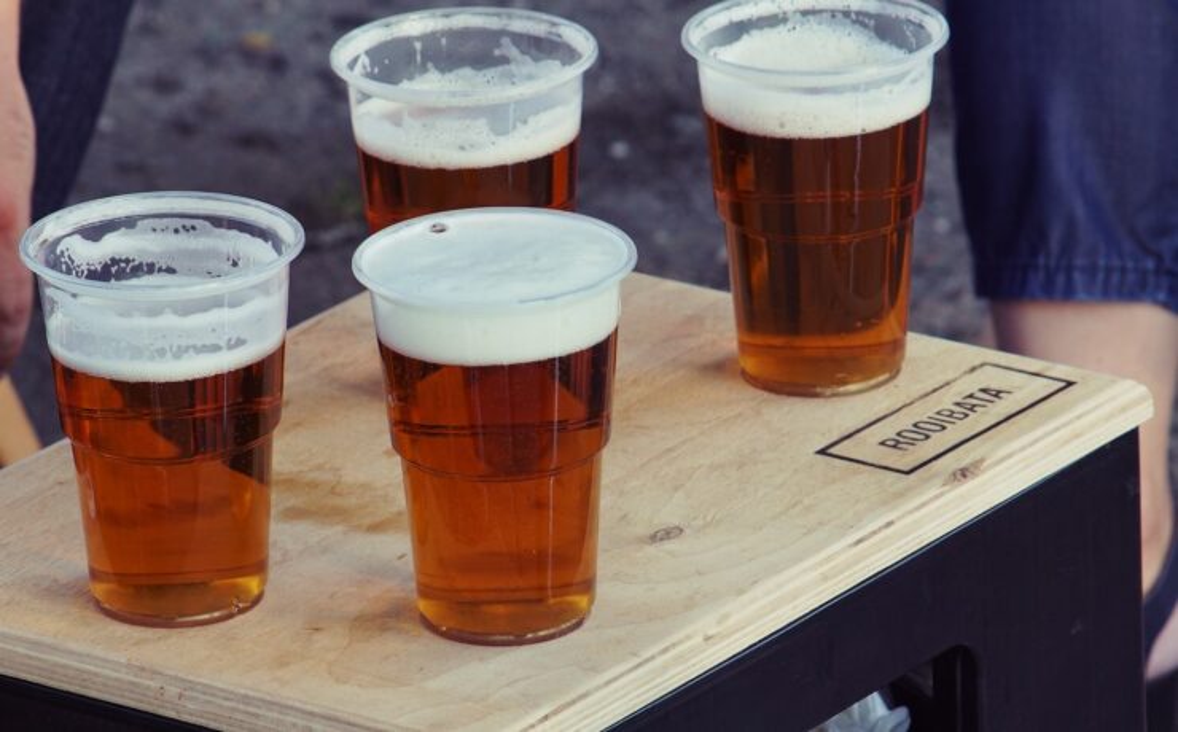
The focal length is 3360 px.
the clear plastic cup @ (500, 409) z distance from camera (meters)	1.092
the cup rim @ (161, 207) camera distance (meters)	1.187
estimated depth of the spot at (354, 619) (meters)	1.165
